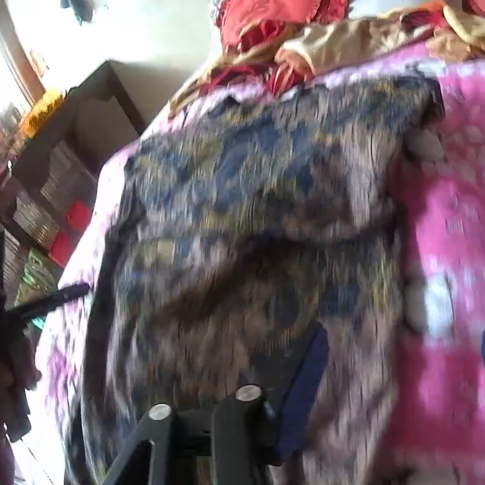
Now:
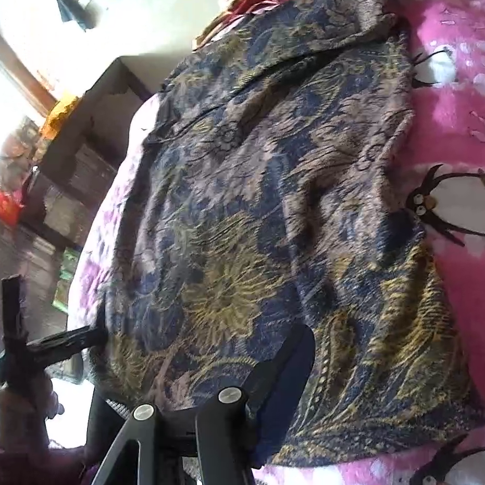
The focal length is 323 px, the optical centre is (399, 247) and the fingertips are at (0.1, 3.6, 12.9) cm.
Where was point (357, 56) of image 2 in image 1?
[341, 252]
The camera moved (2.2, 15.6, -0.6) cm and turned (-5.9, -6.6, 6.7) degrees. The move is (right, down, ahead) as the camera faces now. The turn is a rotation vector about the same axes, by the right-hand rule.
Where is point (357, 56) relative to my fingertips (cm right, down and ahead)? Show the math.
In image 1: (341, 252)
Lens distortion: too large to triangulate
Estimated depth ≈ 25.8 cm
Right of the camera ≈ -3.9 cm
Down from the camera ≈ -17.6 cm
Offset = (right, down, depth) − fingertips = (-3.9, -17.6, 25.8) − (0.1, 3.6, 12.9) = (-4.0, -21.2, 12.9) cm
Between the fingers? no
